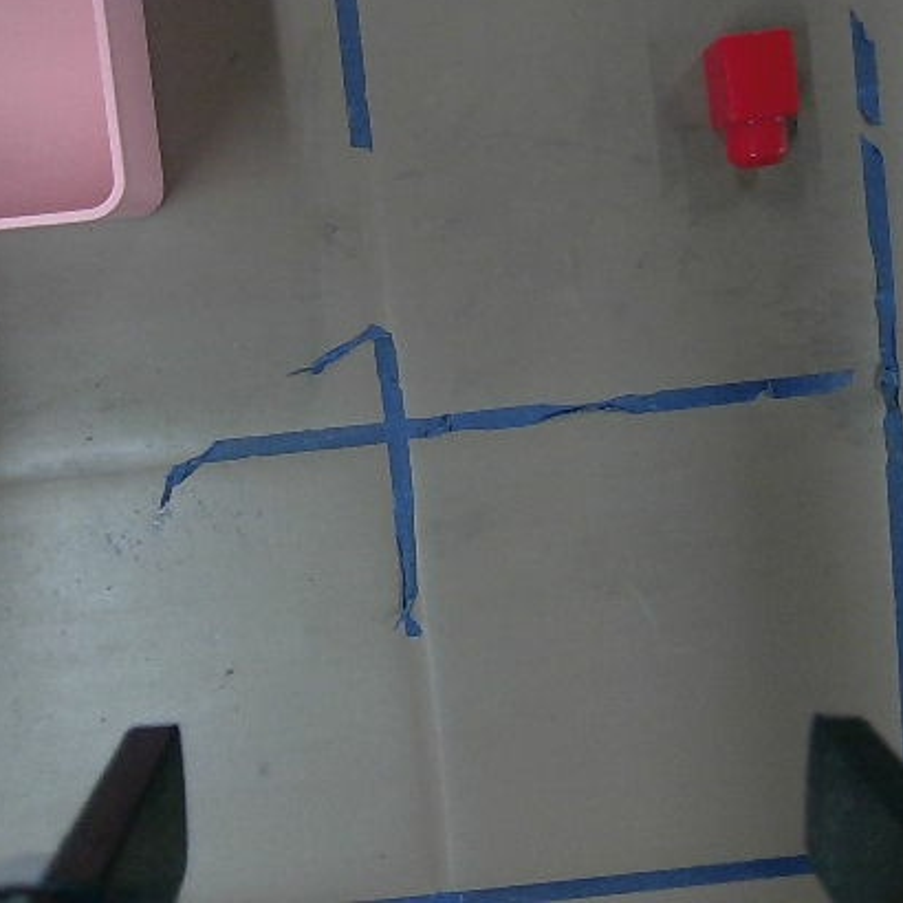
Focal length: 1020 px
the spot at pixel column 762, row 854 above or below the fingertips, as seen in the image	below
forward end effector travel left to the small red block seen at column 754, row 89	305 mm
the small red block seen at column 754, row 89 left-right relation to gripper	right
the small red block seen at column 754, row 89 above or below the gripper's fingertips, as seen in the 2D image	above
